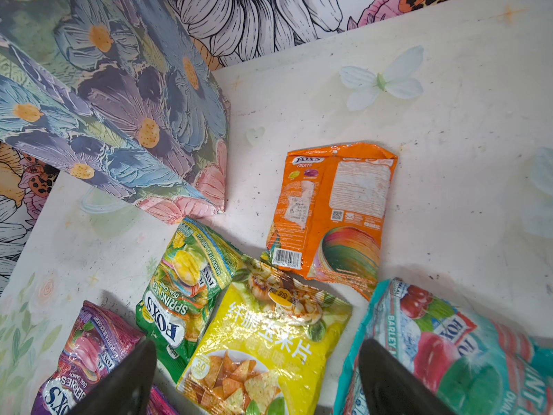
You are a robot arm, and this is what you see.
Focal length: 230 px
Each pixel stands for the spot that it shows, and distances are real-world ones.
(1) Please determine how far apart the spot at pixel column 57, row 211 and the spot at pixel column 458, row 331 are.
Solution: 73.3 cm
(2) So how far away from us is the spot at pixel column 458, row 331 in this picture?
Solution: 18.3 cm
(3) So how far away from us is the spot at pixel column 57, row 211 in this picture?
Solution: 50.7 cm
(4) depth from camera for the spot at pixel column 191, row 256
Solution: 29.0 cm
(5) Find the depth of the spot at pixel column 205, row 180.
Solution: 30.3 cm
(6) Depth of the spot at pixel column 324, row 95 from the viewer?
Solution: 35.9 cm
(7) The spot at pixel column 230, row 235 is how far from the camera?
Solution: 32.3 cm
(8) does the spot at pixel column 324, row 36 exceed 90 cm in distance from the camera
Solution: no
